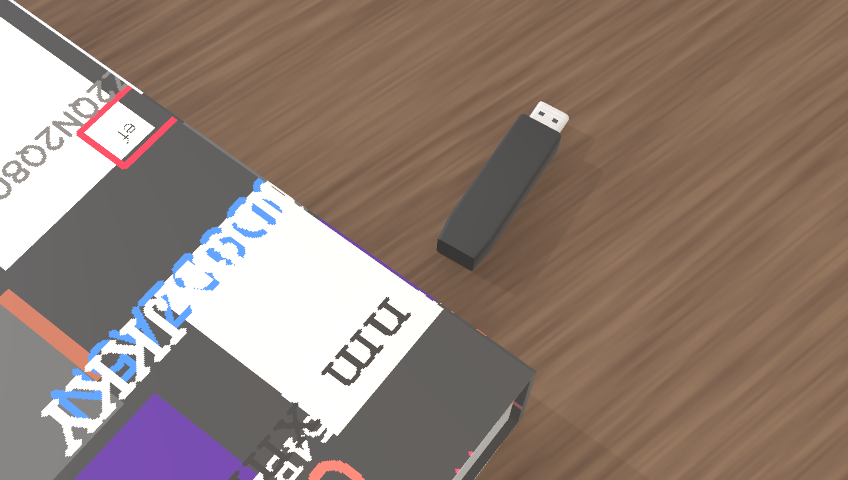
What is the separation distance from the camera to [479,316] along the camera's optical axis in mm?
265

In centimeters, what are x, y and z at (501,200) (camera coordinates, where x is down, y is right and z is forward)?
(-0.9, 1.7, 27.0)

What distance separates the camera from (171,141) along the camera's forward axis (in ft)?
0.823

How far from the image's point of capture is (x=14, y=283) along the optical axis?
0.235 m

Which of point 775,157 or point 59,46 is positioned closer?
point 59,46

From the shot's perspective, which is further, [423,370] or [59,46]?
[59,46]

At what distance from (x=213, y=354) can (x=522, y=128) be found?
0.305ft

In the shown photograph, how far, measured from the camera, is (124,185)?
246mm

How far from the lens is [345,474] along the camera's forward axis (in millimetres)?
220

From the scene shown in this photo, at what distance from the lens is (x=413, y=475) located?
220 millimetres

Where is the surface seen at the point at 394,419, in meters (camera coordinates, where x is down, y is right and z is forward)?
(0.034, -0.006, 0.225)

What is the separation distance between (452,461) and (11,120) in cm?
11.7

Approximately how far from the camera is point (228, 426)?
223mm

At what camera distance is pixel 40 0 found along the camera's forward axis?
301 millimetres

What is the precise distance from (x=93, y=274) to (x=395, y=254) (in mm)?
68

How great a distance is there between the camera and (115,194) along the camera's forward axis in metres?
0.245

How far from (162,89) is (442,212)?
2.94 inches

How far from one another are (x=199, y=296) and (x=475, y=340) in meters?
0.054

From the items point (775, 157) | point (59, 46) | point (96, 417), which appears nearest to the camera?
point (96, 417)

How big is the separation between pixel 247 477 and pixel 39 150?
3.29 inches

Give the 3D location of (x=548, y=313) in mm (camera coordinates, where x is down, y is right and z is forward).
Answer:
(16, 28, 266)

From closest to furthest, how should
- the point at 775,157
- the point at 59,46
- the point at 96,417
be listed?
the point at 96,417
the point at 59,46
the point at 775,157
